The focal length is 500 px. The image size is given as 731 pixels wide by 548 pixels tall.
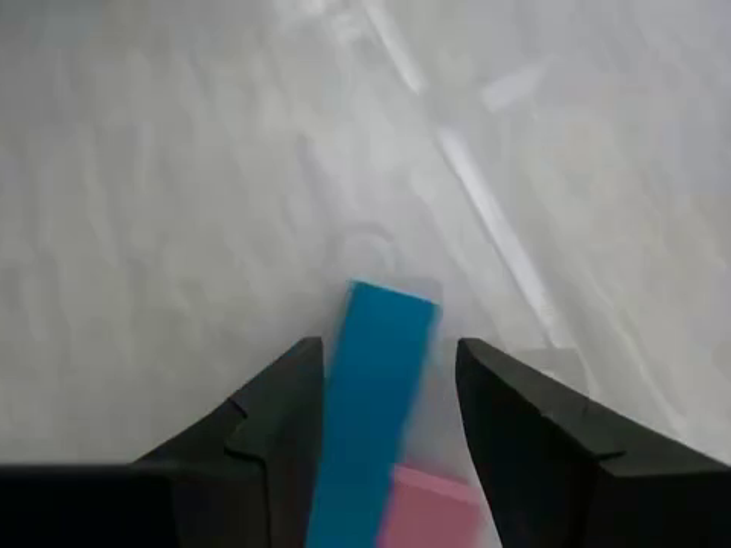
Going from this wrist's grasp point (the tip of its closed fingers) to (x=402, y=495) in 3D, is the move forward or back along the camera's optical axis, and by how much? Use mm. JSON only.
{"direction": "forward", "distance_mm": 31}

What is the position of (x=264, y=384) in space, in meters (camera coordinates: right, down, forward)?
(-0.016, 0.018, 0.080)

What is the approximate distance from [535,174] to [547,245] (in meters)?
0.022

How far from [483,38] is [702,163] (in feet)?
0.244

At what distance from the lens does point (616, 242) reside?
0.149m

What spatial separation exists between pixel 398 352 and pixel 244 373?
5.2cm

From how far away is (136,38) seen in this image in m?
0.157

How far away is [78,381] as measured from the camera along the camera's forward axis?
151mm

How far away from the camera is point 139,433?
150 millimetres

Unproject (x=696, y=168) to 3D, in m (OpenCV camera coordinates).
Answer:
(0.097, -0.031, 0.149)

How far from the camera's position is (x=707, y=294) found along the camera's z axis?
0.482 ft

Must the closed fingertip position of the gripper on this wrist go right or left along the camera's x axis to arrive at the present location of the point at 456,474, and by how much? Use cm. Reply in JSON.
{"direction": "right", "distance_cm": 2.0}

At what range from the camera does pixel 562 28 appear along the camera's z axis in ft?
0.504

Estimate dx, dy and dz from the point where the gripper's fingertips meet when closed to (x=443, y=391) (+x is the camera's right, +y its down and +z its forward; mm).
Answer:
(17, 16, 38)

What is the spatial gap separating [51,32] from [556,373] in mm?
192

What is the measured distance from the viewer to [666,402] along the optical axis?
0.145 m

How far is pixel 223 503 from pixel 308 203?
0.118 meters

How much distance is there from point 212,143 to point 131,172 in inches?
1.08

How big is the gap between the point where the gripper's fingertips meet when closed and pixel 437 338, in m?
0.042

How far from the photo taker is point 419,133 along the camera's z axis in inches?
6.02

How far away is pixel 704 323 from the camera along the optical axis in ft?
0.480

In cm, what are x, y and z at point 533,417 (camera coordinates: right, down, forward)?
(2.3, 2.0, 7.1)
